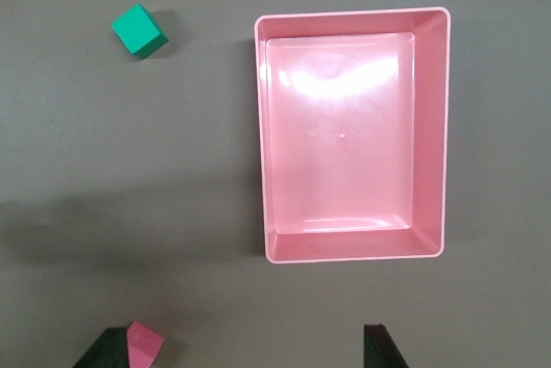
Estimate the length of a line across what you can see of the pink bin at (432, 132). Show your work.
True span: about 32.2 cm
Opposite edges: (351, 13), (362, 259)
Span in the image = sqrt((362 - 351)^2 + (259 - 13)^2) = 246 px
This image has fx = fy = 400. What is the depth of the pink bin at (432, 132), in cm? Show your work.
Distance = focal length * true span / span in the image = 400 * 32.2 / 246 = 52.4 cm
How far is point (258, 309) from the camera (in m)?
0.667
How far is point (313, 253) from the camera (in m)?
0.564
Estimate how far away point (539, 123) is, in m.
0.600
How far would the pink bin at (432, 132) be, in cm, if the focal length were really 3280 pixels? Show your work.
Distance = focal length * true span / span in the image = 3280 * 32.2 / 246 = 429.3 cm
